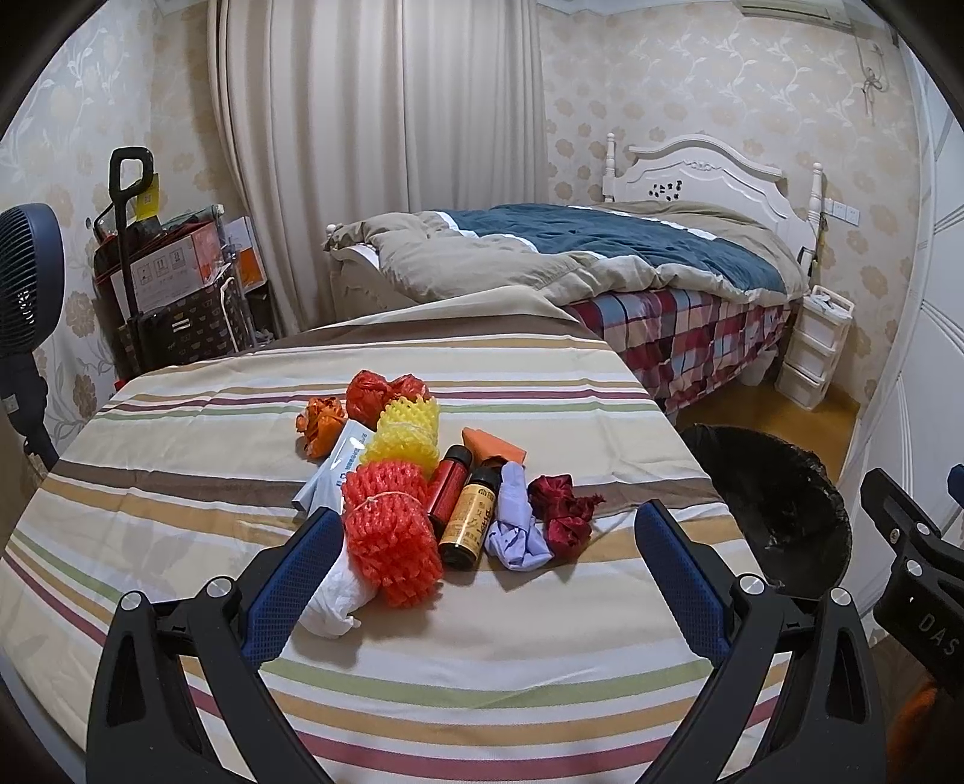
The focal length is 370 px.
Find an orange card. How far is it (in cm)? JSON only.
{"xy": [494, 448], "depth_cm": 26.3}
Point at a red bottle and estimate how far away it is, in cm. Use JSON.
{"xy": [449, 486], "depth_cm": 23.5}
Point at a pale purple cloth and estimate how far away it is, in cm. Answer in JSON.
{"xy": [517, 522], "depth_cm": 20.9}
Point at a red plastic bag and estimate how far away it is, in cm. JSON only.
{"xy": [377, 392], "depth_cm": 29.9}
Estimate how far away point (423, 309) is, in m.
0.470
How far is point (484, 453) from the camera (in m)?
0.258
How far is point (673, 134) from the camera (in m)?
1.709
